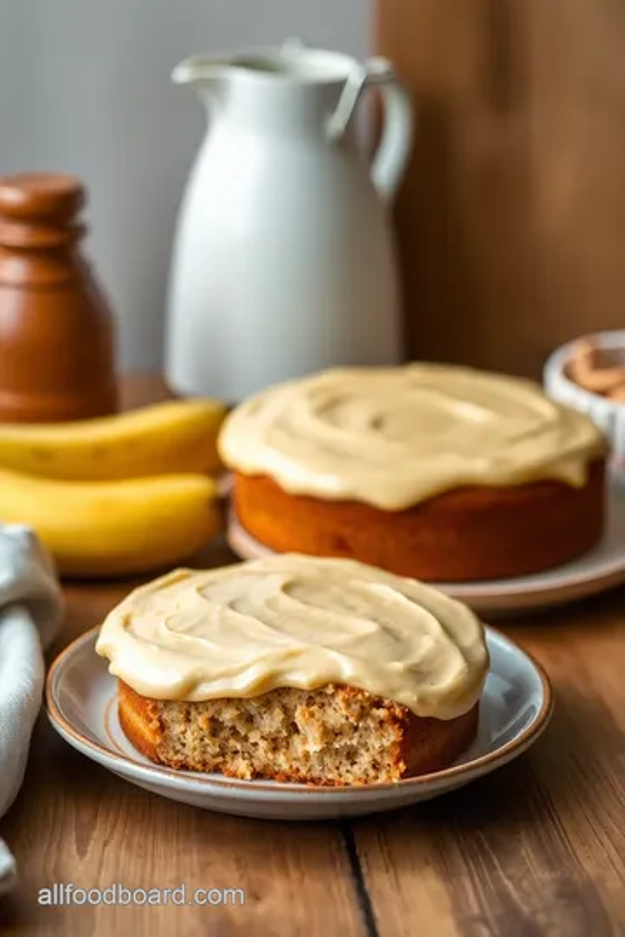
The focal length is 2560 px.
1. Determine whether the white ceramic pitcher is narrower than 0.073 meters. Write 1 for yes and 0 for no.
0
2. Roughly how long would you say the white ceramic pitcher is?
Roughly 0.21 meters
3. Figure out the length of the white ceramic plate located at (x=296, y=802).
Roughly 0.21 meters
4. Which spans more at its longest, the round layer cake located at (x=297, y=672) or the pitcher handle?
The round layer cake
